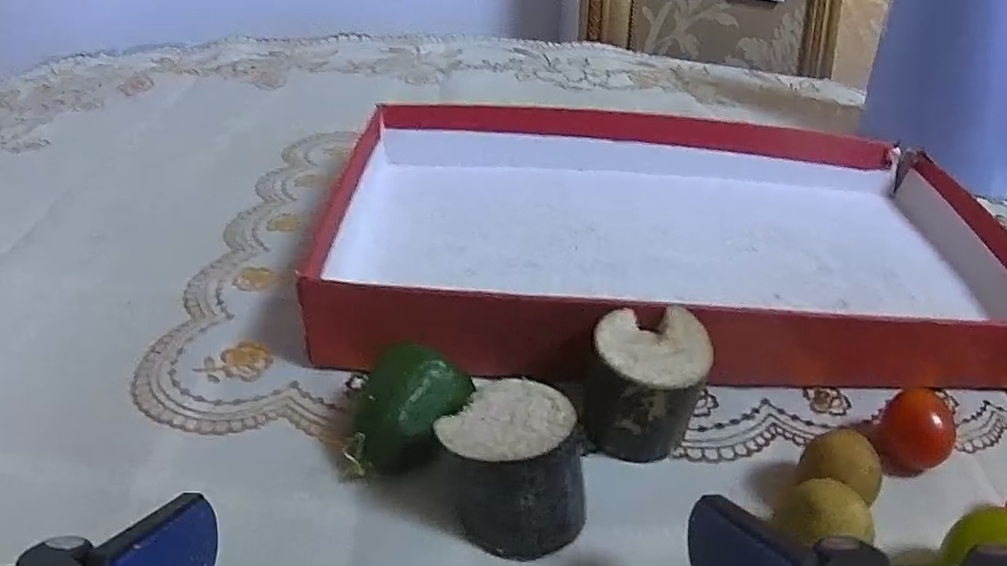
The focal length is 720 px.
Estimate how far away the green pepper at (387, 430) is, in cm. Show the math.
Actual span ≈ 3.9 cm
Endpoints: (358, 474), (439, 355)
Span in the image = √((439 - 358)² + (474 - 355)²) = 144 px
Distance = focal length × actual span / span in the image = 720 × 3.9 / 144 = 19.5 cm
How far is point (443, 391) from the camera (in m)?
0.188
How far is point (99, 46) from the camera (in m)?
0.867
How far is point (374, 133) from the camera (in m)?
0.349
